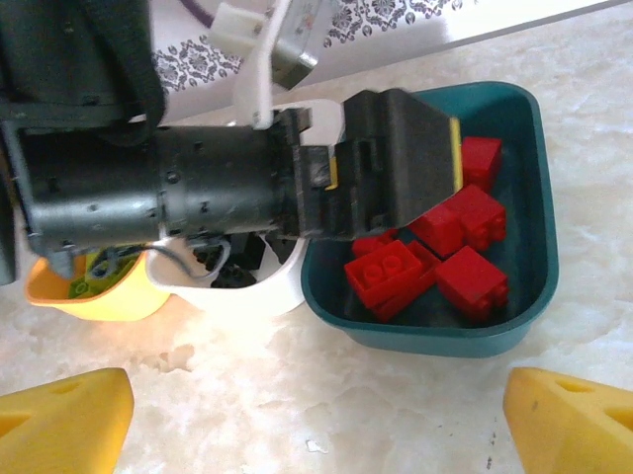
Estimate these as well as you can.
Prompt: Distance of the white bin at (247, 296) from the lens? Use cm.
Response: The white bin at (247, 296) sits about 30.3 centimetres away.

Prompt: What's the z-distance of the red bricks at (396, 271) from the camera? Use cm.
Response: 28.3 centimetres, roughly.

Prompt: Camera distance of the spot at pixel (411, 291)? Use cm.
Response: Roughly 29.8 centimetres.

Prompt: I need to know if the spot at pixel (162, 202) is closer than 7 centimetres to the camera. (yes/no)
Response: no

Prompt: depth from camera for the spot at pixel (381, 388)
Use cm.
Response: The spot at pixel (381, 388) sits about 28.0 centimetres away.

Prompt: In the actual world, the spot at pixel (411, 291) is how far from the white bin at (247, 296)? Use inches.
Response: 5.0 inches or so.

